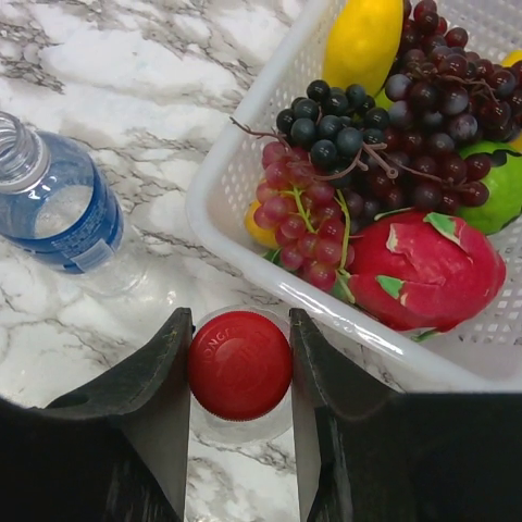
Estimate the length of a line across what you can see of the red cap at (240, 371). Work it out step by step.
Real size ~ 3.1 cm
Edge pixels: (240, 311), (240, 420)
Size in the image = 420 - 311 = 109 px
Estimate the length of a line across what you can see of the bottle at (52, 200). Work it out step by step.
Real size ~ 6.0 cm
Edge pixels: (21, 248), (86, 151)
Size in the image = sqrt((86 - 21)**2 + (248 - 151)**2) = 117 px
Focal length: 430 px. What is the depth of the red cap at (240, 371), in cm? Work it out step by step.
Distance from the camera = focal length * real size / size in the image = 430 * 3.1 / 109 = 12.2 cm
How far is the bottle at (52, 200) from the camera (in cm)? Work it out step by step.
Distance from the camera = focal length * real size / size in the image = 430 * 6.0 / 117 = 22.1 cm
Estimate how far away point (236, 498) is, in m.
0.335
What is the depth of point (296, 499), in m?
0.338
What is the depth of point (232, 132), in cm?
29.6
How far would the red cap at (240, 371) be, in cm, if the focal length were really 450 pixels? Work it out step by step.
Distance from the camera = focal length * real size / size in the image = 450 * 3.1 / 109 = 12.8 cm
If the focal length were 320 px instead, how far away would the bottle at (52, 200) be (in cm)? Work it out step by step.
Distance from the camera = focal length * real size / size in the image = 320 * 6.0 / 117 = 16.4 cm
